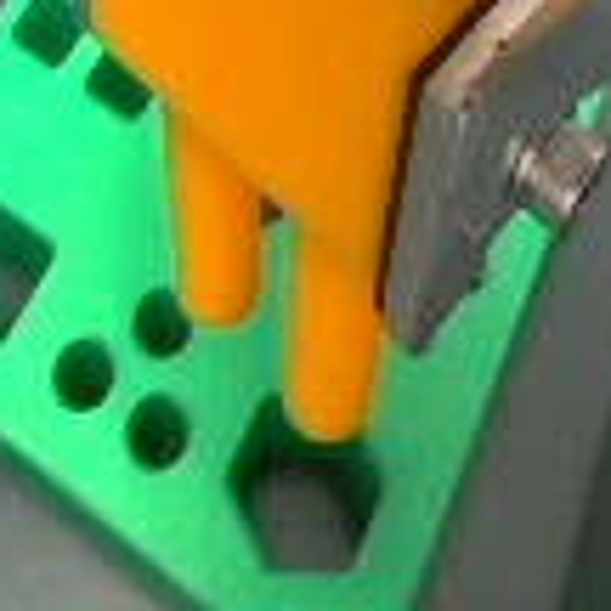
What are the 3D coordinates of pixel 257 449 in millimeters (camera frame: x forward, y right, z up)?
(333, -19, -41)

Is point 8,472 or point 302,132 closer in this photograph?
point 302,132

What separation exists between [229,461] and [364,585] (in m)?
0.054

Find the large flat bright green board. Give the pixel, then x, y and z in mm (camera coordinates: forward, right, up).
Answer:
(19, 336), at (311, -103, -9)

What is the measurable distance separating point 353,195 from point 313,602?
0.175 m

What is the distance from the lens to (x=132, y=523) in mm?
291

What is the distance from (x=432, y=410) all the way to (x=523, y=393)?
0.243 ft

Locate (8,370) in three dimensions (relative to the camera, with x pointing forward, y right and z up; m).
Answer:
(0.306, -0.106, -0.017)

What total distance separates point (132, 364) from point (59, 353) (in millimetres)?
27

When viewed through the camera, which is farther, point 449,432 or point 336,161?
point 449,432

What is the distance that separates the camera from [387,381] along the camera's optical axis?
316 millimetres

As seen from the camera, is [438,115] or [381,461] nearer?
[438,115]

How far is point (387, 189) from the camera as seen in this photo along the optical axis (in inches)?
5.05

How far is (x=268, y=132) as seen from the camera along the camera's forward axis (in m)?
0.140

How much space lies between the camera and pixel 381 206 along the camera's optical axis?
13.1cm

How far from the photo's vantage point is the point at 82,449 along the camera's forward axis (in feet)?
0.979

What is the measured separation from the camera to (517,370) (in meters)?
0.376

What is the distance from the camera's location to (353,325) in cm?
17.3
